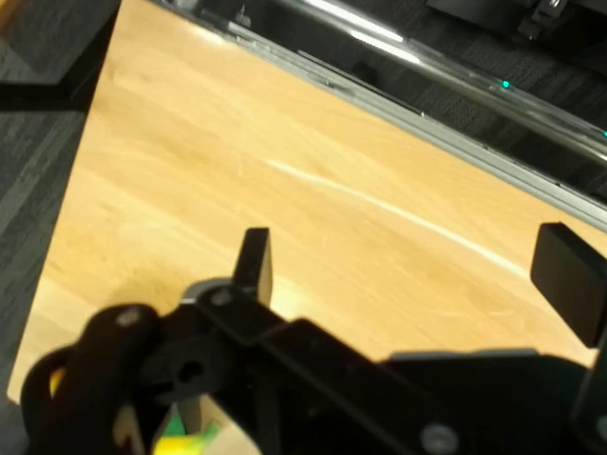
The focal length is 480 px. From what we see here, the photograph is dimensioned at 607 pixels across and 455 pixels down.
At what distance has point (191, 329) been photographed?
0.11 m

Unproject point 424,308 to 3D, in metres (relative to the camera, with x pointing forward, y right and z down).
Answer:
(0.377, 0.097, 0.065)

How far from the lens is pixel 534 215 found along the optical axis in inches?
13.65

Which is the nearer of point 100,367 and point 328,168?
point 100,367

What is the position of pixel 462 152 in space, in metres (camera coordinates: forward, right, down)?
(0.368, 0.125, -0.059)

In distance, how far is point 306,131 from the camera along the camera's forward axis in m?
0.39

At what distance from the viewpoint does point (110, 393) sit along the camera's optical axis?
0.278 feet

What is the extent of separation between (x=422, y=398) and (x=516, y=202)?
0.31m

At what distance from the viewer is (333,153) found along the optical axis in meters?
0.39

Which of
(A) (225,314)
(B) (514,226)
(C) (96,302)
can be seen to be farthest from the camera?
(C) (96,302)

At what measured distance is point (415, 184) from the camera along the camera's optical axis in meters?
0.37

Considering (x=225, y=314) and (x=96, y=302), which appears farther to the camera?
(x=96, y=302)

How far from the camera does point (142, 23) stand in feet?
1.39

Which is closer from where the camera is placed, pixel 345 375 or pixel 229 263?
pixel 345 375

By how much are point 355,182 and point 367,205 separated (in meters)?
0.02

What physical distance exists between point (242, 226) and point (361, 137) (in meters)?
0.13

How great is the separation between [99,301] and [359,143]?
305 millimetres

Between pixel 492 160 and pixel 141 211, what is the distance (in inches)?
12.46

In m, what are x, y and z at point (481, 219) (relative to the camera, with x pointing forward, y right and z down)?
(0.358, 0.137, -0.007)

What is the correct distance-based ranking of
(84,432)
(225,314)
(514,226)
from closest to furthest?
1. (84,432)
2. (225,314)
3. (514,226)

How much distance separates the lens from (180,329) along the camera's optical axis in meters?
0.11

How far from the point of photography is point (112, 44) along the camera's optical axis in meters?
0.43
